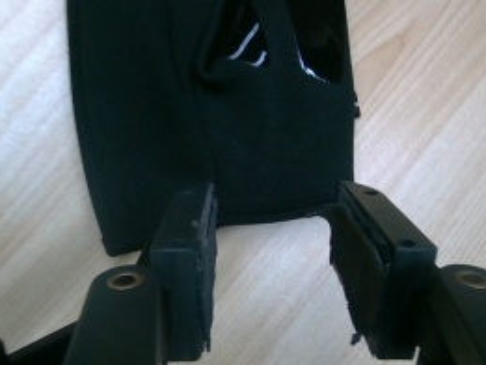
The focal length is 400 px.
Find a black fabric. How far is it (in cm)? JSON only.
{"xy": [213, 88], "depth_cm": 13.6}
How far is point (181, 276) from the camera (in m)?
0.079
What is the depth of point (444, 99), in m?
0.171
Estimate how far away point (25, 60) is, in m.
0.137
